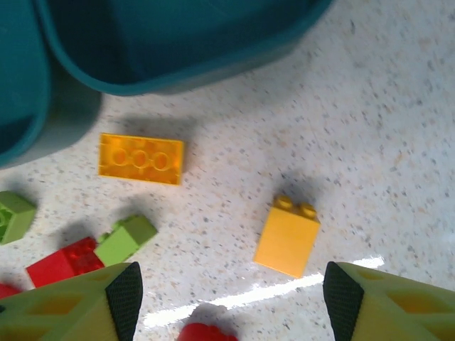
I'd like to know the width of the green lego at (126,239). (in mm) 23 mm
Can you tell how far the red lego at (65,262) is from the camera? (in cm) 20 cm
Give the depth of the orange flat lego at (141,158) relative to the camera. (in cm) 20 cm
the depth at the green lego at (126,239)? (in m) 0.19 m
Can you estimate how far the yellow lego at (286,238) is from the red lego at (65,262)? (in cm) 16 cm
